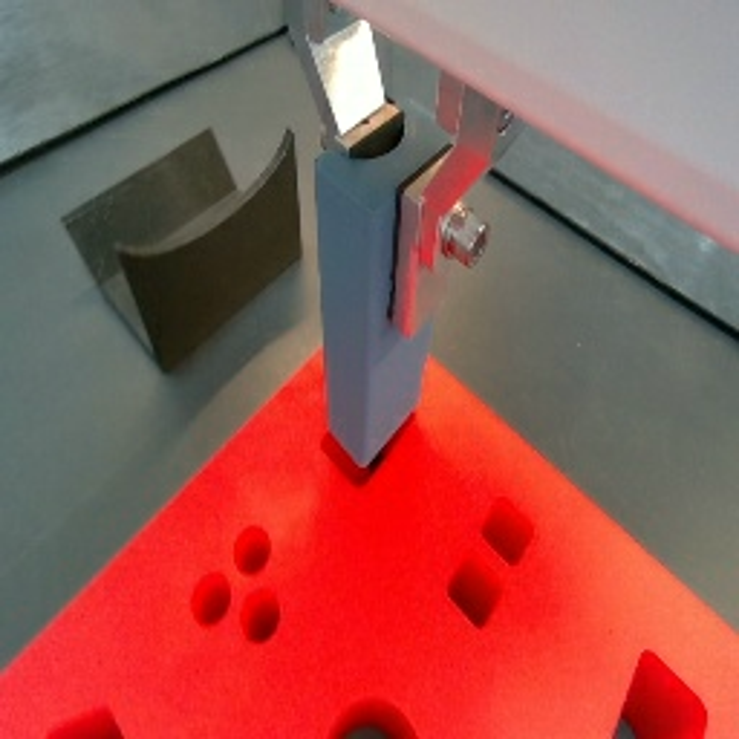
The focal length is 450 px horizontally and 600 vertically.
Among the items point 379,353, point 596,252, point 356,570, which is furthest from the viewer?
point 596,252

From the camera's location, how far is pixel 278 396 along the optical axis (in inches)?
8.55

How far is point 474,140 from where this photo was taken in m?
0.102

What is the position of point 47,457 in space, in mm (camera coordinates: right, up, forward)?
(-177, -36, 253)

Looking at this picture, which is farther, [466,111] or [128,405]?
[128,405]

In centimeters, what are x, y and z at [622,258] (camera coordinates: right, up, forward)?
(20.2, 6.6, 34.7)

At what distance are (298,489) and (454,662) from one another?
80 millimetres

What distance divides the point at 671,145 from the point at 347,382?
120mm

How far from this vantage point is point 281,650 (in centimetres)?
16.4

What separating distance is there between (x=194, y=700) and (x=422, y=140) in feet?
0.515

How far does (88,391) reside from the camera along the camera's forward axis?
0.903 feet

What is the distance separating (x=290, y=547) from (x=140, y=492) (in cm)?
11.2

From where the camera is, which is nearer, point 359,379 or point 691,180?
point 691,180

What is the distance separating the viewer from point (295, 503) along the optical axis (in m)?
0.191

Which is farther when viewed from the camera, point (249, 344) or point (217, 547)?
point (249, 344)

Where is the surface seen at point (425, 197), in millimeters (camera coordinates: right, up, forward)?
(17, 34, 117)

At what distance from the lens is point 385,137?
5.11 inches

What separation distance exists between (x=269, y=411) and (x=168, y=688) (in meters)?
0.093

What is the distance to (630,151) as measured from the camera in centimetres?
6.4

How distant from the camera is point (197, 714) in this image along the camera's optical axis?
6.03 inches

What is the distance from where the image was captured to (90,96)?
40.3 centimetres

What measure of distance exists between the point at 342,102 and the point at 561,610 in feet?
0.519

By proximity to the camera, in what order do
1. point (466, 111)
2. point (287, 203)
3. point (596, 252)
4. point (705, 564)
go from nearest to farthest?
point (466, 111), point (705, 564), point (287, 203), point (596, 252)
